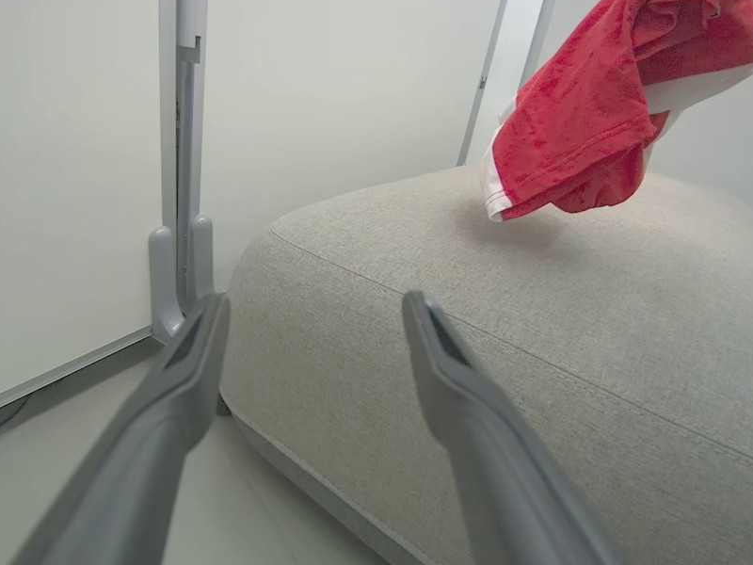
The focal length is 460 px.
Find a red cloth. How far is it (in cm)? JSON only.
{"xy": [670, 30], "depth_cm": 35.6}
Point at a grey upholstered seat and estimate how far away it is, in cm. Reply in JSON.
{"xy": [636, 315], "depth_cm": 34.2}
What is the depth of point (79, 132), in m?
0.525
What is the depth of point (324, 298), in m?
0.415
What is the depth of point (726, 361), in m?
0.306
